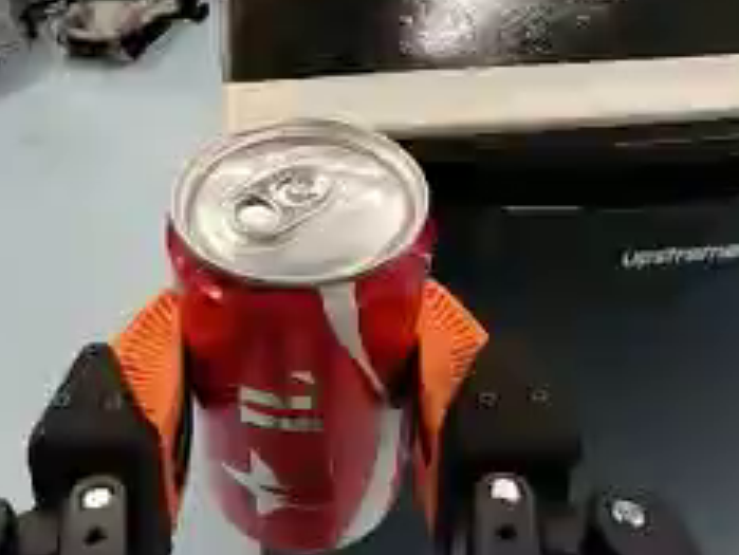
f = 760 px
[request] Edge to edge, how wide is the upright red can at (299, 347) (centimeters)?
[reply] Approximately 5.0 cm
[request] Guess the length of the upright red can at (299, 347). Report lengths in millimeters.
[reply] Approximately 112 mm
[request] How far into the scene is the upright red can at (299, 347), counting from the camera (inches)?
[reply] Approximately 6.2 in
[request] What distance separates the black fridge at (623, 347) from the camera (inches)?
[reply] Approximately 17.4 in
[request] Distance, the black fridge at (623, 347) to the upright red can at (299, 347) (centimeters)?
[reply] Approximately 34.7 cm
